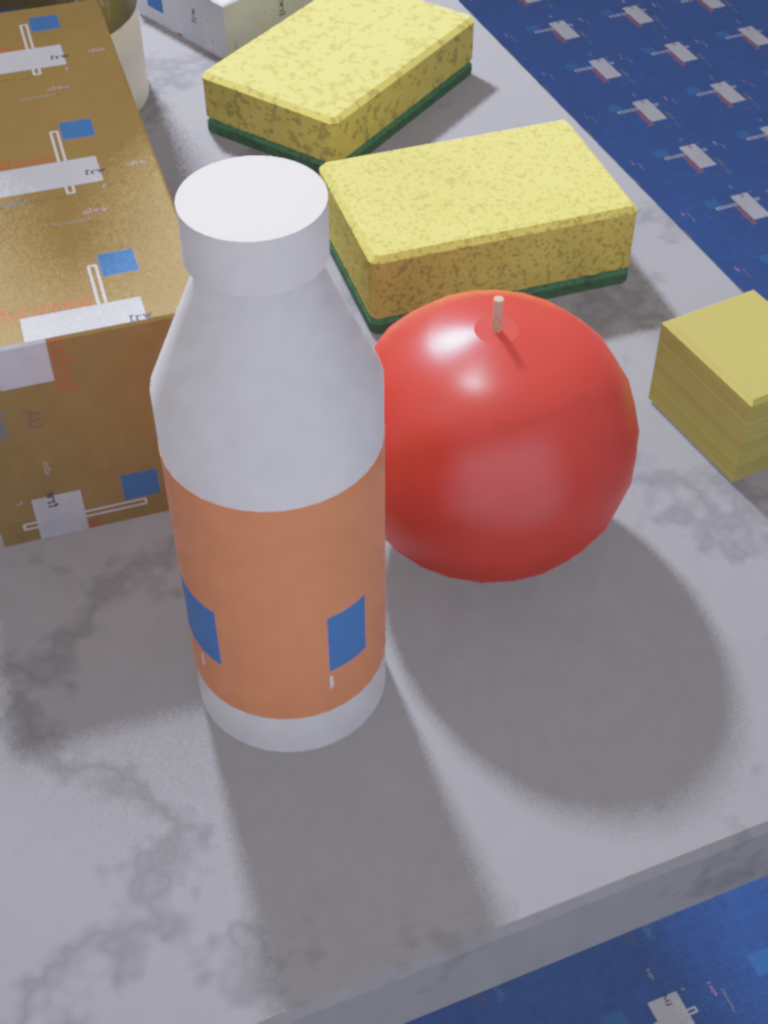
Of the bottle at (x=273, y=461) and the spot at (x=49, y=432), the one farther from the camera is the spot at (x=49, y=432).
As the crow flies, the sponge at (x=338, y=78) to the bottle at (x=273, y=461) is 32 cm.
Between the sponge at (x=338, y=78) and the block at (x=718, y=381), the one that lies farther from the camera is the sponge.
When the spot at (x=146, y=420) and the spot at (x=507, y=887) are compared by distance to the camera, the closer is the spot at (x=507, y=887).
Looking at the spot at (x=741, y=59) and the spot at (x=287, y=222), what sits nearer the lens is the spot at (x=287, y=222).
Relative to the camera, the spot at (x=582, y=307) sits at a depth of 49 cm.
